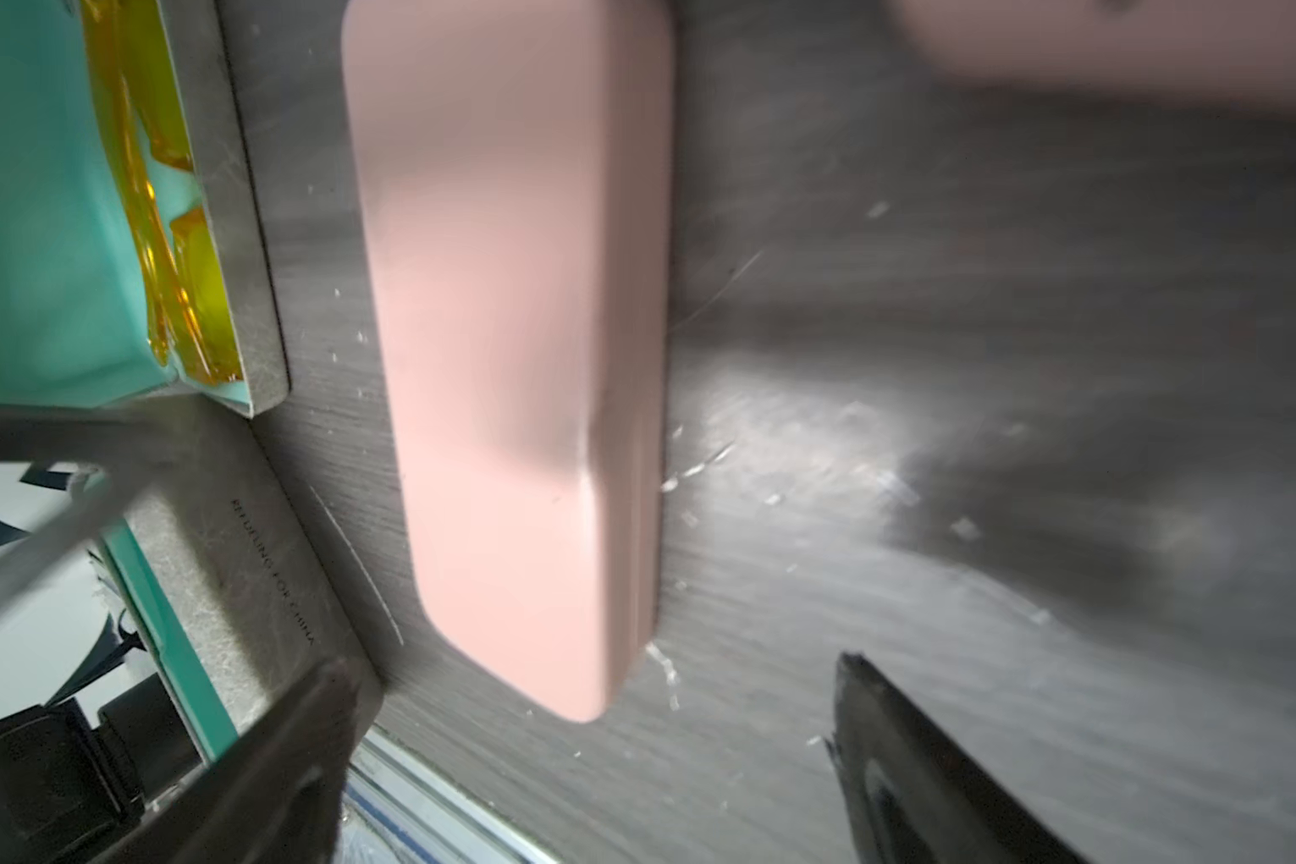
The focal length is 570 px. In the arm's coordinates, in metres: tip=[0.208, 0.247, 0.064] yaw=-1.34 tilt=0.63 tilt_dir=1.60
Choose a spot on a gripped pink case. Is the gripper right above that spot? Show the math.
Gripped pink case: at (506, 47)
Going straight down, the gripper lands at: (744, 520)
Offset right in the picture: about -0.038 m
Offset up in the picture: about 0.093 m
Picture right, in the arm's axes = (cos(yaw), sin(yaw)) = (cos(-1.34), sin(-1.34)) = (0.229, -0.973)
Picture up, in the arm's axes = (-sin(yaw), cos(yaw)) = (0.973, 0.229)
Move = offset right * picture right + offset up * picture up = -0.038 * (0.229, -0.973) + 0.093 * (0.973, 0.229) = (0.082, 0.058) m
Goal = tip + move = (0.208, 0.247) + (0.082, 0.058) = (0.290, 0.305) m
Length of the move = sqrt(0.082^2 + 0.058^2) = 0.100 m
Lined up (within 0.02 m)? 0.100 >= 0.02, so no
